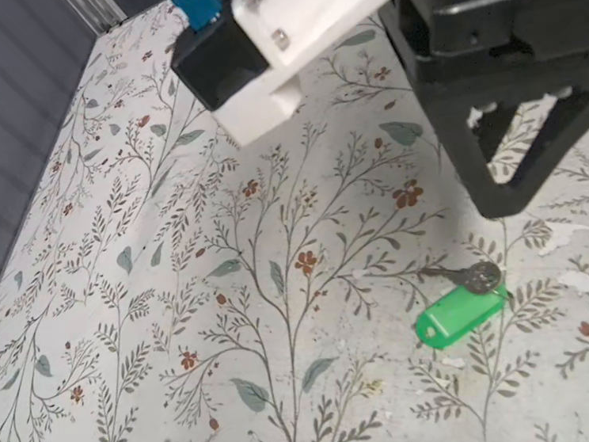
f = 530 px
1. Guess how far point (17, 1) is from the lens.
About 673 mm.
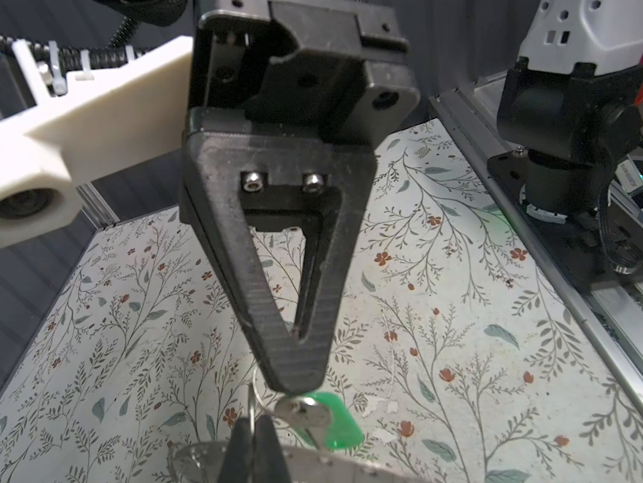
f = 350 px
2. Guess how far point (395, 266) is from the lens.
About 426 mm.
